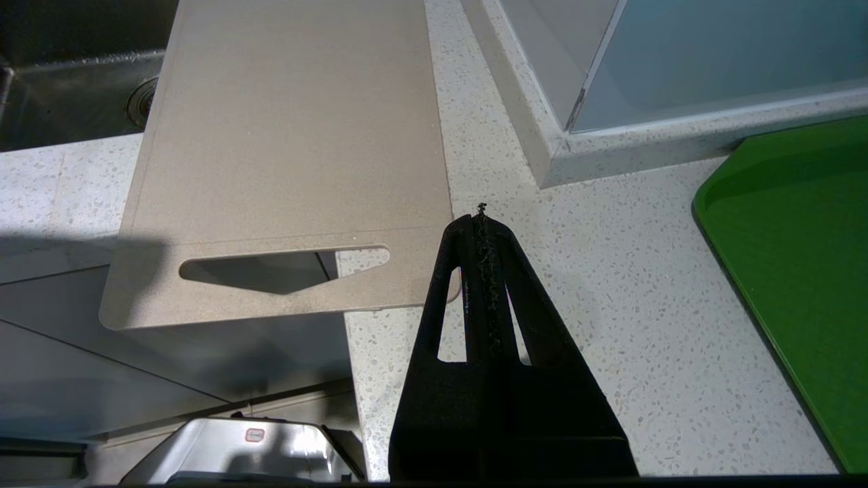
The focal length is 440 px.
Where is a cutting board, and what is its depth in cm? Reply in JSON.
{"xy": [290, 165], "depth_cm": 35.5}
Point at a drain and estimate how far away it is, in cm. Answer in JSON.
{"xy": [140, 100], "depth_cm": 65.7}
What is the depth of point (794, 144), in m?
0.353
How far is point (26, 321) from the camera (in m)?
0.443
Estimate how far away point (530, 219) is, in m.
0.343
